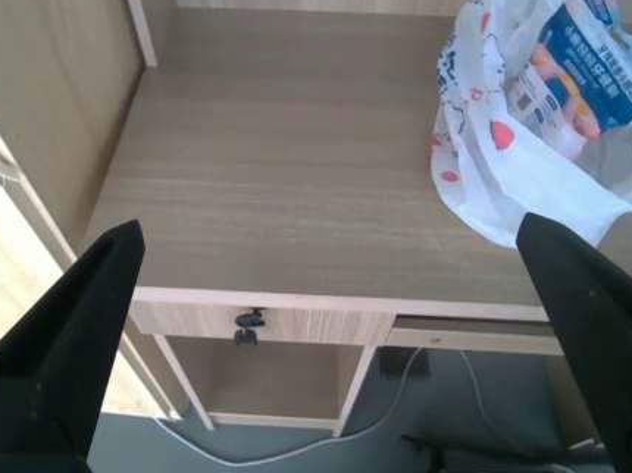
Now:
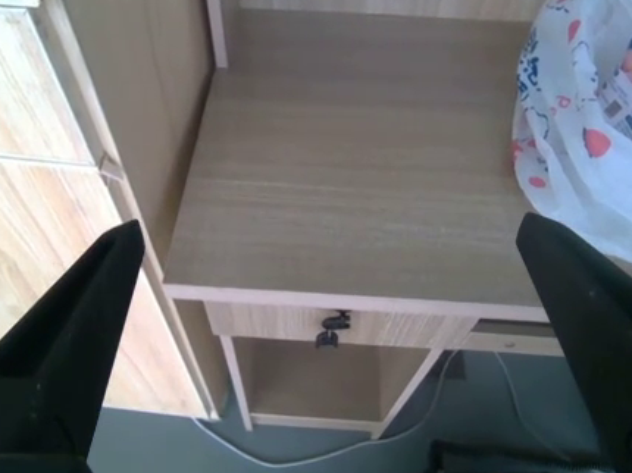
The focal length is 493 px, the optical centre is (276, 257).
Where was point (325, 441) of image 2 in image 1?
[287, 439]
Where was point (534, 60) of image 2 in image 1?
[451, 54]
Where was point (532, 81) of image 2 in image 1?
[451, 75]
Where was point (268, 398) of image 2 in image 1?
[226, 398]
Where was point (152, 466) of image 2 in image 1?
[112, 467]
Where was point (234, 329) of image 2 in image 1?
[160, 328]
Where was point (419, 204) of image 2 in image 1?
[336, 200]
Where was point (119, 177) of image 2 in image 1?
[15, 177]
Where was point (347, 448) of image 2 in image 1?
[309, 446]
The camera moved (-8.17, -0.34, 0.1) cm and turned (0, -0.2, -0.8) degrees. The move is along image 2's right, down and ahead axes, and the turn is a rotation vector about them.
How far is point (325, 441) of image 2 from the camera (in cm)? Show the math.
Match in image 1: (287, 439)
Lens distortion: small
With the camera's turn undone = (287, 439) rotated by (0, 0.2, 0.8) degrees = (286, 439)
Shift in x = 286 − 325 = -39 px
Pixels from centre = 286 − 276 = 10 px
Depth = (focal length × move right − pixels from centre × move ahead) / shift = (493 × (-8.17) − 10 × 0.1) / (-39) = (-4027.81 − 1) / (-39) = -4028.81 / (-39) = 103.3 cm
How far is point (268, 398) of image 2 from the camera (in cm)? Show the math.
Match in image 1: (226, 398)
Lens distortion: small
With the camera's turn undone = (226, 398) rotated by (0, 0.2, 0.8) degrees = (226, 397)
Shift in x = 226 − 268 = -42 px
Pixels from centre = 226 − 276 = -50 px
Depth = (focal length × move right − pixels from centre × move ahead) / shift = (493 × (-8.17) − (-50) × 0.1) / (-42) = (-4027.81 − (-5)) / (-42) = -4022.81 / (-42) = 95.8 cm
